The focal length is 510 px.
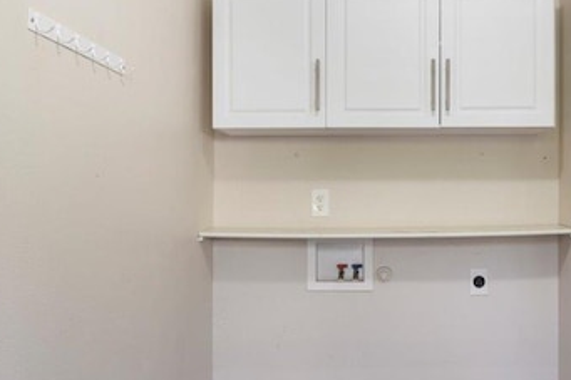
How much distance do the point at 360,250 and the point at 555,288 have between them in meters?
0.93

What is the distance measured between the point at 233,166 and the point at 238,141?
0.40 ft

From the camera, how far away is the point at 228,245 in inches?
96.7

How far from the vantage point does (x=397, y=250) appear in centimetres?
232

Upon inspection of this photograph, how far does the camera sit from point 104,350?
154cm

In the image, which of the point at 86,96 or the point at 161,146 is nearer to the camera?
the point at 86,96

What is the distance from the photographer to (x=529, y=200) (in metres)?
2.22

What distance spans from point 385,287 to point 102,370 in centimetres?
126

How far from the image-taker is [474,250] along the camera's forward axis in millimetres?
2243

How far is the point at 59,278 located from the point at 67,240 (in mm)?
98

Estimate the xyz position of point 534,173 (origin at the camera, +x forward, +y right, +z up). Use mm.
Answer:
(2226, 1179, 81)

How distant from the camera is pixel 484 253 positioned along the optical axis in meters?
2.23

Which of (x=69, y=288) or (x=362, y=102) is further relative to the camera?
(x=362, y=102)

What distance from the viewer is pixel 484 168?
89.3 inches

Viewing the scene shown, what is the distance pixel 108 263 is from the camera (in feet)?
5.12

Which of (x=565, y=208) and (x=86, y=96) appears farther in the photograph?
(x=565, y=208)

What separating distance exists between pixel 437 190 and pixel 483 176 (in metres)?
0.22

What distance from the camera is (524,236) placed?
2.18 m

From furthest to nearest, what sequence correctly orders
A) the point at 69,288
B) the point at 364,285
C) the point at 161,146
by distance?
the point at 364,285 → the point at 161,146 → the point at 69,288

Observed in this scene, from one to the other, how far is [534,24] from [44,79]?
1.74 meters

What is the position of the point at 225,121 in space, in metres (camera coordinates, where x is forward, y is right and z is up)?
(2.19, -0.23, 0.28)

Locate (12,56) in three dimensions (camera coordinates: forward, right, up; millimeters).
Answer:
(1211, -560, 280)

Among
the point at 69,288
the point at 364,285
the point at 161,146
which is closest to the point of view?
the point at 69,288
